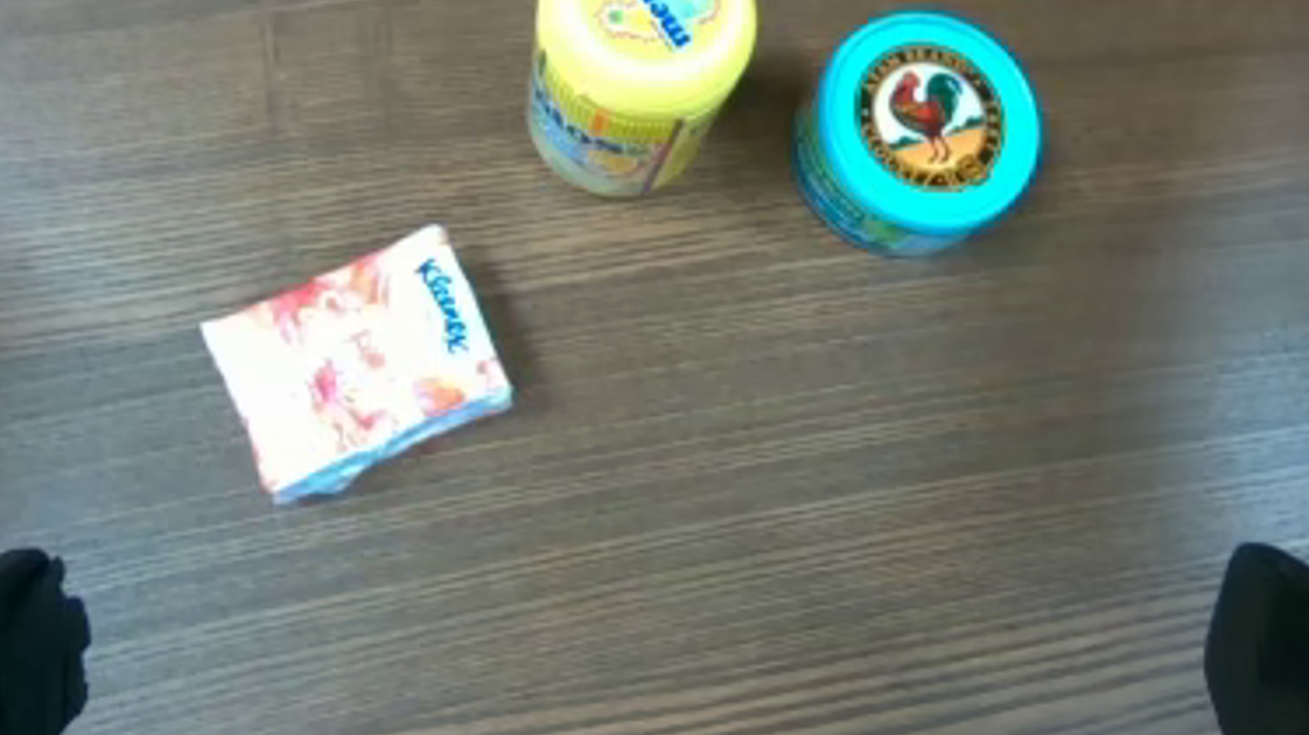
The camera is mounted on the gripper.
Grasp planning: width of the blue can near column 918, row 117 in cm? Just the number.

7.1

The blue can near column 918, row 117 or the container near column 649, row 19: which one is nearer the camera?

container

